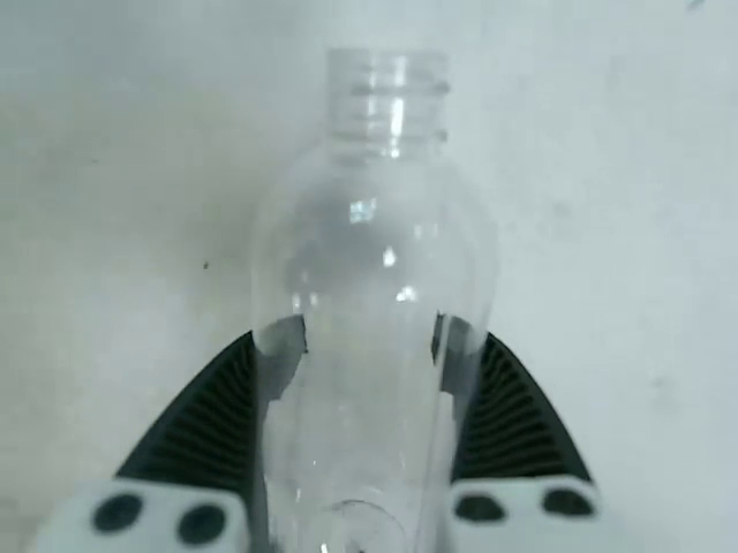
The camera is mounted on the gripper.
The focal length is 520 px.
Along the camera's viewing axis, the uncapped bottle at 375,230 is 5.4 inches out.
Along the camera's viewing axis, pixel 503,363 is 4.6 inches out.
Along the camera's viewing axis, pixel 567,406 is 6.7 inches out.
Along the camera's viewing axis, pixel 614,22 is 4.6 inches out.
Along the camera's viewing axis, pixel 247,297 is 6.2 inches out.
